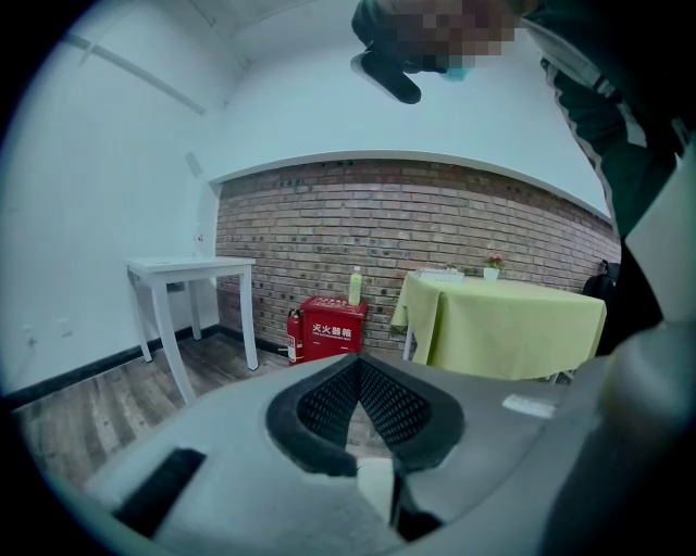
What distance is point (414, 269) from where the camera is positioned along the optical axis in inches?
36.37

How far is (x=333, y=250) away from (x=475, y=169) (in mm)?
1061

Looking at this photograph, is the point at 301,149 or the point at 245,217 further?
the point at 245,217

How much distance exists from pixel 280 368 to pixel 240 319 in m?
0.57

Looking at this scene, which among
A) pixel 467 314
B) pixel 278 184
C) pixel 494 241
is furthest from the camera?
pixel 278 184

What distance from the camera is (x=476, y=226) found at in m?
0.83

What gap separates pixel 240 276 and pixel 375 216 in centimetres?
86.5

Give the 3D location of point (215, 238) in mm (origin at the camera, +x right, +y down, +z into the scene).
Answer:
(-1222, -330, 1196)

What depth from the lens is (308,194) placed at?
3.300 feet

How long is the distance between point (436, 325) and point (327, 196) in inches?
37.55

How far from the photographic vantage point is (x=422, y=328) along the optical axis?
427 mm

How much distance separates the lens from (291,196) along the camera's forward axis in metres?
1.03

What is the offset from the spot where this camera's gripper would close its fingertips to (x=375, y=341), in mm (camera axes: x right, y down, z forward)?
(136, 373, 896)

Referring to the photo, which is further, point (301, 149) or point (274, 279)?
point (274, 279)

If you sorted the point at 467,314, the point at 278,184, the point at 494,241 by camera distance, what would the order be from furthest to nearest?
the point at 278,184 → the point at 494,241 → the point at 467,314

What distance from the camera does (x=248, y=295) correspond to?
2.880 feet

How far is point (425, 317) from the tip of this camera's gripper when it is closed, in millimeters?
366

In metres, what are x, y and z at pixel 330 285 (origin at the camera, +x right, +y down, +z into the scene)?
(-0.146, 0.062, 1.026)

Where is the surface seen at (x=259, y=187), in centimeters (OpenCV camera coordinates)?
(-71.8, -67.6, 107.0)

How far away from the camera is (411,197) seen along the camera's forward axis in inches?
35.15

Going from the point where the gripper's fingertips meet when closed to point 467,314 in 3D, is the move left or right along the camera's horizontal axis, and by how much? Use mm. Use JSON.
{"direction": "right", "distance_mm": 258}

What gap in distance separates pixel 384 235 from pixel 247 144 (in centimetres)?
122.4

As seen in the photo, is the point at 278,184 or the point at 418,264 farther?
the point at 278,184

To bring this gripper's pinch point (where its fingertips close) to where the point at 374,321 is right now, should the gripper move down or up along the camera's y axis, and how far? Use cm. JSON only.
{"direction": "down", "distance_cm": 23.8}

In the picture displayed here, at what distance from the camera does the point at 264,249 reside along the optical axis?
1.10 m

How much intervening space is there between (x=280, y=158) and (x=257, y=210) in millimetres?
424

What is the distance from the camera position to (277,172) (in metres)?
1.03
